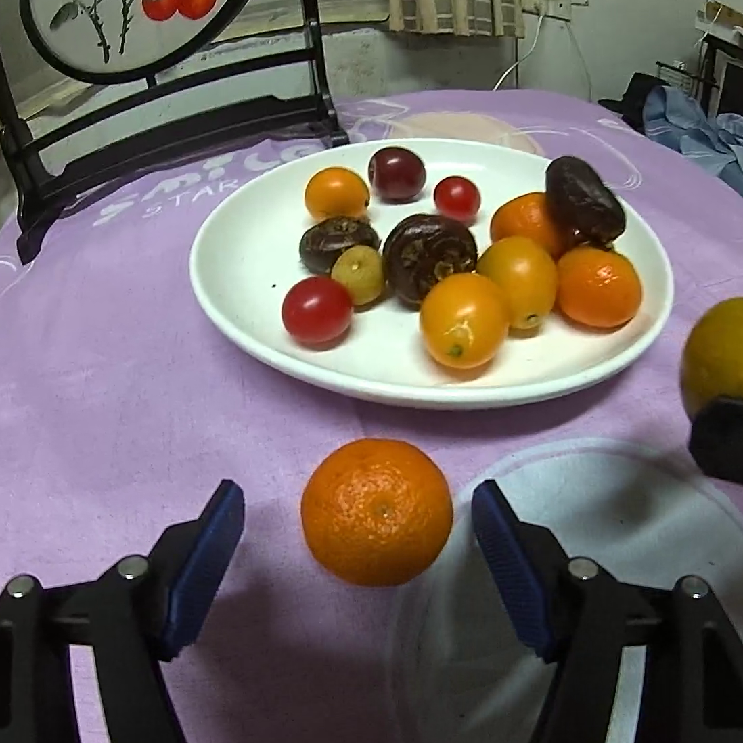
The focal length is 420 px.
Measured side to side, is the loose mandarin larger than 7 cm? Answer: Nope.
So how far away from us is the counter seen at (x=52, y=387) in this picture, in cm? Answer: Approximately 18.2 cm.
